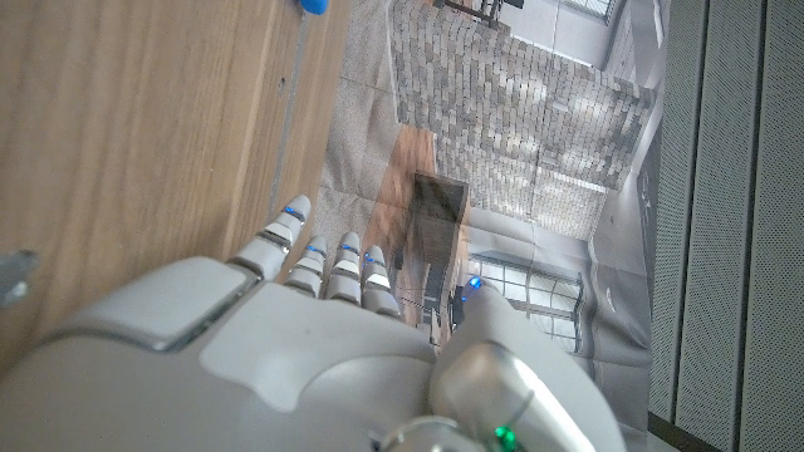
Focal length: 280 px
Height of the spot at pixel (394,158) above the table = 0.14 metres
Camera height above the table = 0.09 metres
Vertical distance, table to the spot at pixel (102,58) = 0.00 metres
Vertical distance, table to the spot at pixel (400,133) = 0.14 metres
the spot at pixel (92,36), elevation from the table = 0.00 metres
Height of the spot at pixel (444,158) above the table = 0.25 metres
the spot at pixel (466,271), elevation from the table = 0.33 metres
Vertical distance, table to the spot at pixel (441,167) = 0.24 metres
